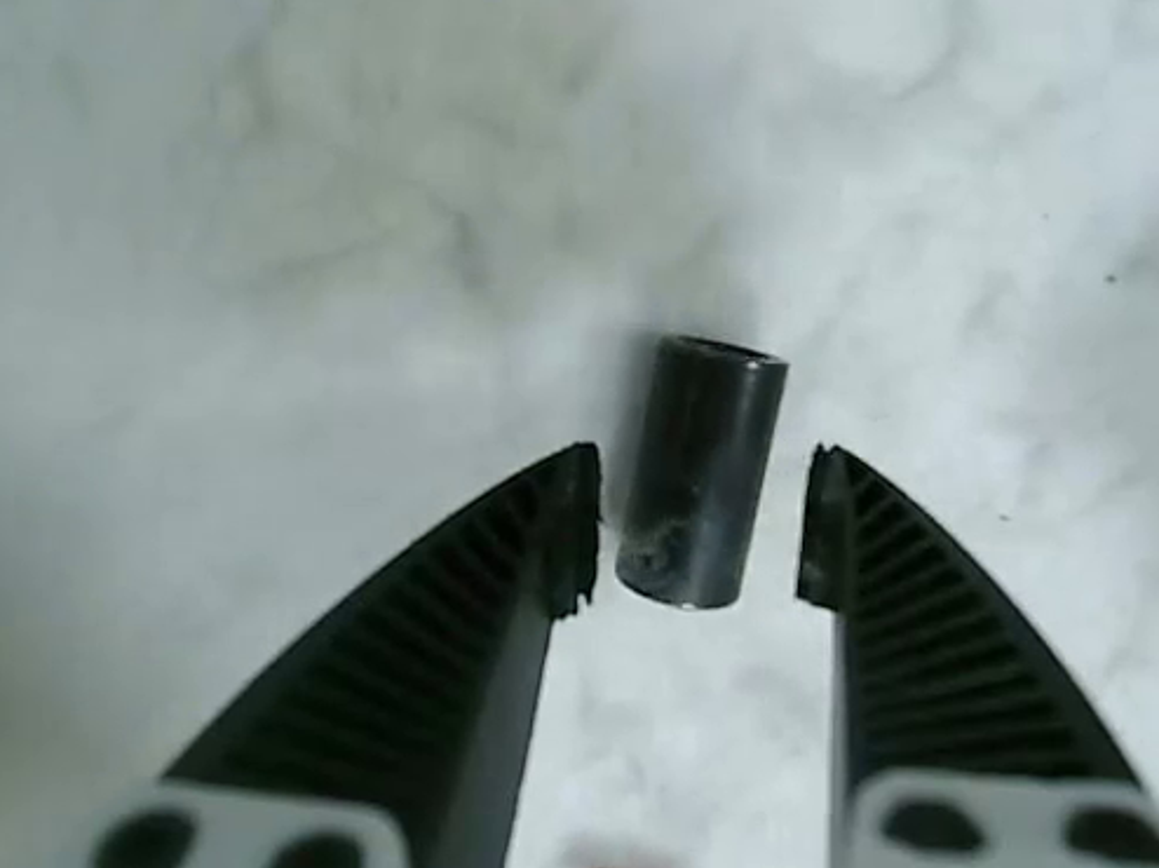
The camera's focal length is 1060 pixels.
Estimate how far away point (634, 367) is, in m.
0.14
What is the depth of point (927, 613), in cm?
10.4
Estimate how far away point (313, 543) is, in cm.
14.0
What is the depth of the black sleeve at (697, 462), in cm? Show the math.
True size ≈ 3.5 cm
Opposite edges: (667, 605), (723, 343)
Size in pixels = √((723 − 667)² + (605 − 343)²) = 268 px
Depth = focal length × true size ÷ size in pixels = 1060 × 3.5 ÷ 268 = 13.8 cm
